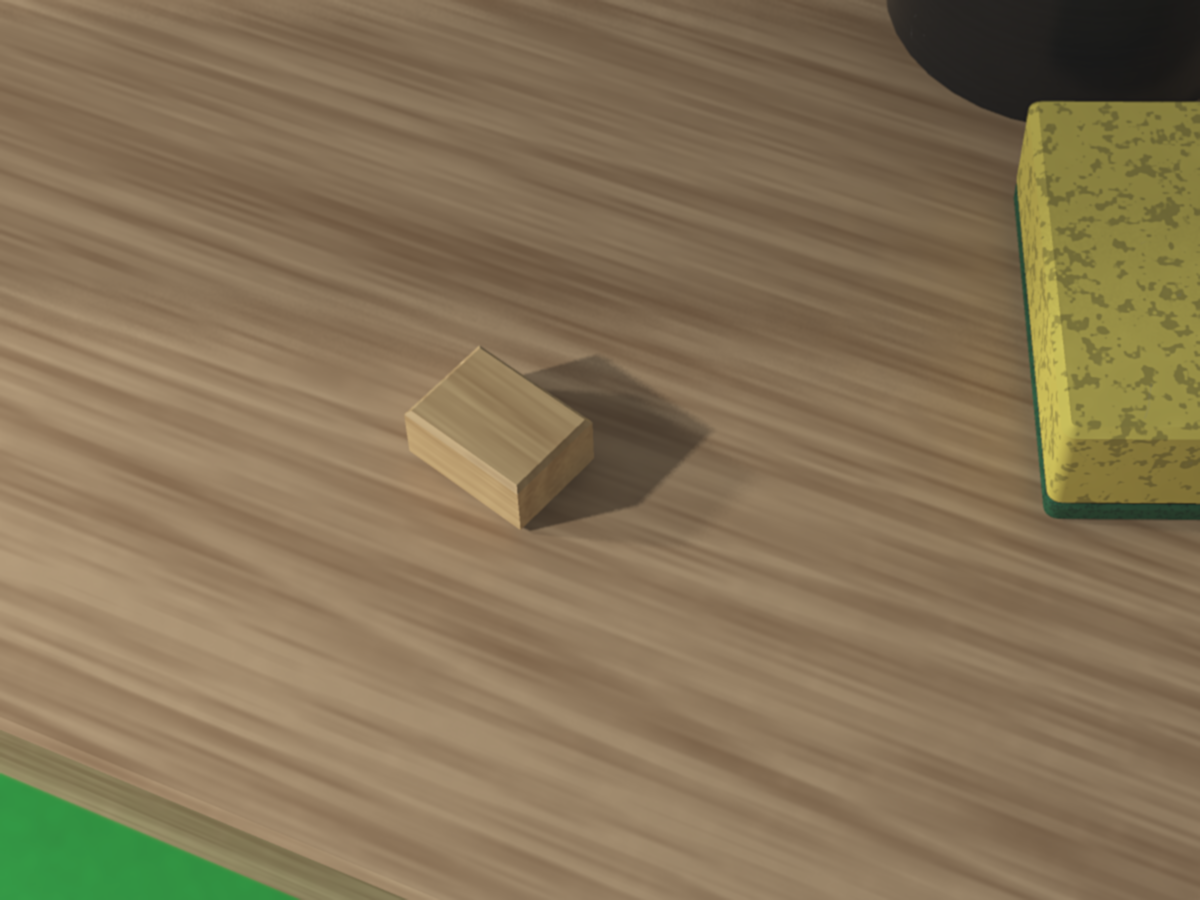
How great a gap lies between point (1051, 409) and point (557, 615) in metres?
0.123

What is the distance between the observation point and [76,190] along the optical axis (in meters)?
0.643

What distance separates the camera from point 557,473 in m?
0.577

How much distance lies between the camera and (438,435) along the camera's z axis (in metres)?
0.575

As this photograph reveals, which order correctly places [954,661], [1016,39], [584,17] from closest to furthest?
[954,661] < [1016,39] < [584,17]

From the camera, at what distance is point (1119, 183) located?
0.590 metres

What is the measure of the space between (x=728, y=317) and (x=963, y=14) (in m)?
0.101

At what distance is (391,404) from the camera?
60.1 centimetres

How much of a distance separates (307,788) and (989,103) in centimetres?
25.8

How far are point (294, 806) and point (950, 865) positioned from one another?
0.468 ft

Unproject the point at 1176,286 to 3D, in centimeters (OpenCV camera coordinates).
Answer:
(13.3, -3.8, 57.1)

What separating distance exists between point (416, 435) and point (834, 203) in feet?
0.428

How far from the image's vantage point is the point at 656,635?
56.2 centimetres

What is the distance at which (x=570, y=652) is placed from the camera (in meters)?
0.560

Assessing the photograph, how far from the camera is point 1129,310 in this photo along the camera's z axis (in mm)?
568

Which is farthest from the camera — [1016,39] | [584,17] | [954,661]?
[584,17]

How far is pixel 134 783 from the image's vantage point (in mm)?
545

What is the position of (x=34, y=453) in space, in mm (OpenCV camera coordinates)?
(-136, 1, 595)

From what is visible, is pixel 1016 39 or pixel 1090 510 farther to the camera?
pixel 1016 39

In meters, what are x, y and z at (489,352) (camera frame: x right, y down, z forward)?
(-0.026, -0.023, 0.589)

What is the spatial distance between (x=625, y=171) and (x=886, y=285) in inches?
2.99
